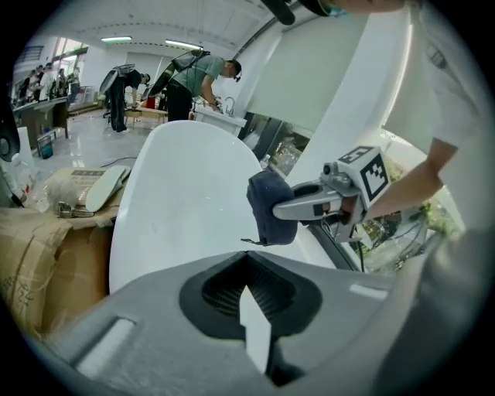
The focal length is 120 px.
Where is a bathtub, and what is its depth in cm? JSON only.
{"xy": [179, 209], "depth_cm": 76.2}
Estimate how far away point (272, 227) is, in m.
0.19
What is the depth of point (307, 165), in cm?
49.6
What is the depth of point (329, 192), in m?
0.15
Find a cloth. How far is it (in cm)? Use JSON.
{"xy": [267, 204], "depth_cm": 18.0}
